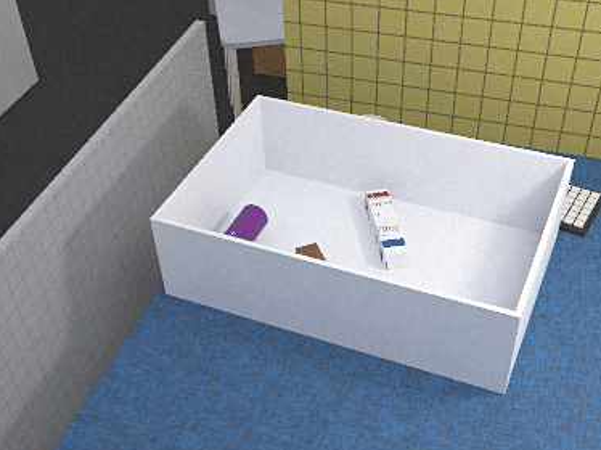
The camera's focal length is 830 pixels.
(1) How far back from the lens is the point at (407, 275)? Use a full sentence.
Solution: From the look of it, the point at (407, 275) is 1.47 meters from the camera.
(2) How far back from the lens is the point at (413, 193)? Use a full sentence.
Solution: From the look of it, the point at (413, 193) is 1.60 meters from the camera.
(3) How far back from the lens is the box @ (386, 230)? Use a full sentence.
Solution: From the look of it, the box @ (386, 230) is 1.51 meters from the camera.
(4) How far back from the lens is the point at (444, 310)? Use a full sentence.
Solution: From the look of it, the point at (444, 310) is 1.20 meters from the camera.
(5) How far back from the lens is the point at (380, 135)? Use a full sentence.
Solution: From the look of it, the point at (380, 135) is 1.56 meters from the camera.
(6) How far back from the lens is the point at (233, 7)? Use a full sentence.
Solution: From the look of it, the point at (233, 7) is 2.82 meters from the camera.
(7) How far back from the lens is the point at (214, 291)? Use a full sentence.
Solution: Along the camera's viewing axis, the point at (214, 291) is 1.40 meters out.
